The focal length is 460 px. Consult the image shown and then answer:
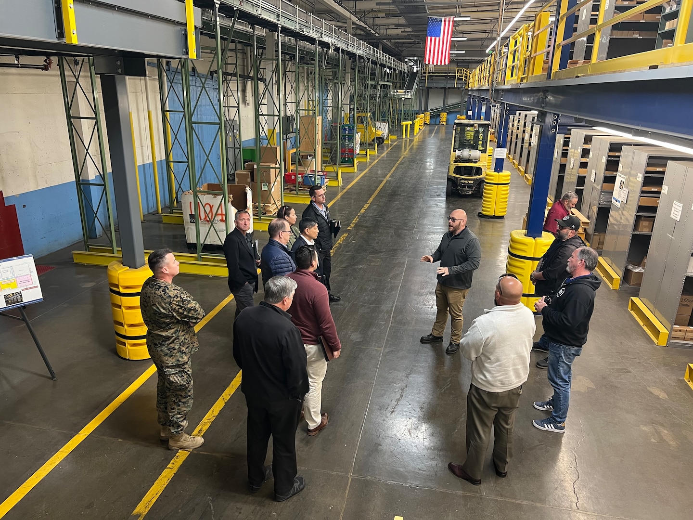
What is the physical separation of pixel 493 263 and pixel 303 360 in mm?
8173

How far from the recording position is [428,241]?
41.9ft

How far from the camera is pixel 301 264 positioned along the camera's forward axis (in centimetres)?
474

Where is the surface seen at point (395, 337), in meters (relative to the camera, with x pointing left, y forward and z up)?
(-0.80, 7.56, -1.26)

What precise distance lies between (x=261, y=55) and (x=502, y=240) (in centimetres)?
1062

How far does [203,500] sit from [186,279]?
20.0 feet

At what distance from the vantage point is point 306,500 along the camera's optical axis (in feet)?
14.5

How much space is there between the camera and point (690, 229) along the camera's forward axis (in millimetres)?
7223

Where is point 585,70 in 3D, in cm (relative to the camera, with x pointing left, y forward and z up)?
(-261, 507, 207)

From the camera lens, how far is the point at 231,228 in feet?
35.1

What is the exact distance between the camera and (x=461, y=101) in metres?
58.8

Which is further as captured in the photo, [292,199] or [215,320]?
[292,199]

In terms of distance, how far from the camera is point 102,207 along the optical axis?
1264cm

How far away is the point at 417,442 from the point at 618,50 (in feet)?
29.3

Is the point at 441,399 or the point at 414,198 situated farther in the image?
the point at 414,198

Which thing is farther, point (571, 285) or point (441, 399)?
point (441, 399)

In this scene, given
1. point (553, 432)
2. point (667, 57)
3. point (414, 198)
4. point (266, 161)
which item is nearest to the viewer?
point (667, 57)

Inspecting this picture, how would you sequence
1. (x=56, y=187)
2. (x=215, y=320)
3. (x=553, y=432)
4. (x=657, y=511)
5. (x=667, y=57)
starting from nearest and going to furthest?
(x=667, y=57) → (x=657, y=511) → (x=553, y=432) → (x=215, y=320) → (x=56, y=187)

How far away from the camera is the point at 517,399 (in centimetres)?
435

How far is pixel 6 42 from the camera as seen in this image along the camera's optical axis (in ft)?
16.1

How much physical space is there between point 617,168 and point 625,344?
6148mm

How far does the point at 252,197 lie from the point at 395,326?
8.45 meters

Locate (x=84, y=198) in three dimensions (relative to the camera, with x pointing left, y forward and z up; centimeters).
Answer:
(653, 1159, 153)
